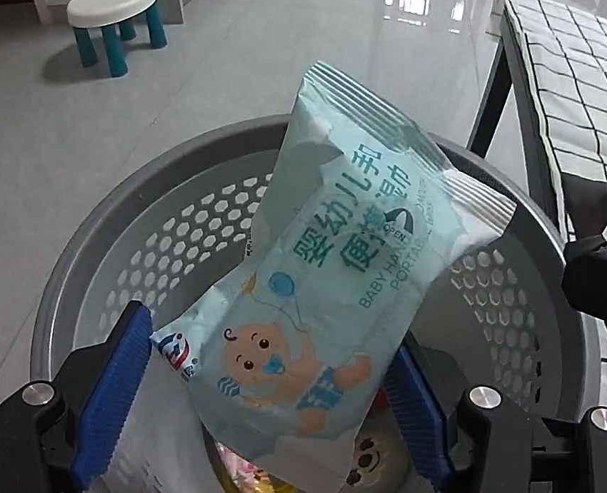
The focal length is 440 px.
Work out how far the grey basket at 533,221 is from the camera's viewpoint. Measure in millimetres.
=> The grey basket at 533,221 sits about 209 mm away.
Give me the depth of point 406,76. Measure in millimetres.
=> It's about 1103 mm away.
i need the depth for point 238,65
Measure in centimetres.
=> I'd estimate 109.9 cm.
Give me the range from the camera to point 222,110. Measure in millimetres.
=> 992 mm from the camera.
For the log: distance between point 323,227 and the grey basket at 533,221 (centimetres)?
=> My estimate is 15.9 cm.
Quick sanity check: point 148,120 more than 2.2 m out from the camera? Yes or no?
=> no
